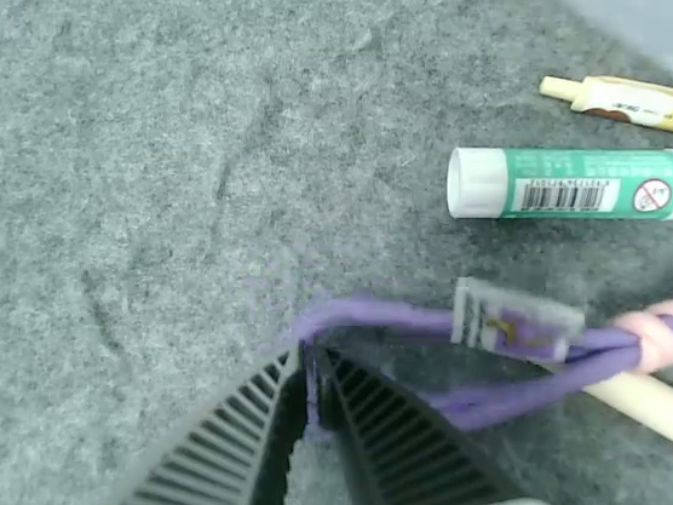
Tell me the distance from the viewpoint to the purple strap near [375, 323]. about 0.154 m
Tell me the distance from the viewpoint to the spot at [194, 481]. about 0.085 m
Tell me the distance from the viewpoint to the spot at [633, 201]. about 0.150 m
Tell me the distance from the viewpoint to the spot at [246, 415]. about 0.105 m
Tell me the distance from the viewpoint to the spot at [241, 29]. about 0.189 m
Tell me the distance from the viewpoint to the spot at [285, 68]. about 0.183 m
